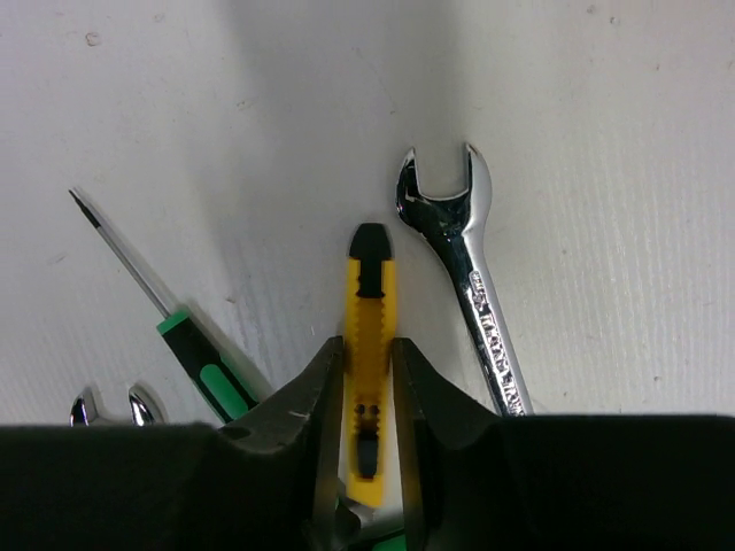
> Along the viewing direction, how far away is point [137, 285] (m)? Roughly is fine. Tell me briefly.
The z-distance from the camera to point [137, 285] is 0.15 metres.
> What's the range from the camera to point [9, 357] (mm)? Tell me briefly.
In this image, the depth of point [9, 357] is roughly 154 millimetres.
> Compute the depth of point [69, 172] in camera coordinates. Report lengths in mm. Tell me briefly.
In camera coordinates, point [69, 172] has a depth of 138 millimetres.
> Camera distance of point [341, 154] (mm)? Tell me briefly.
Seen from the camera, point [341, 154] lies at a depth of 135 millimetres.
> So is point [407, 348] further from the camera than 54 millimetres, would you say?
yes
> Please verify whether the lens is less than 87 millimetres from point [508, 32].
no
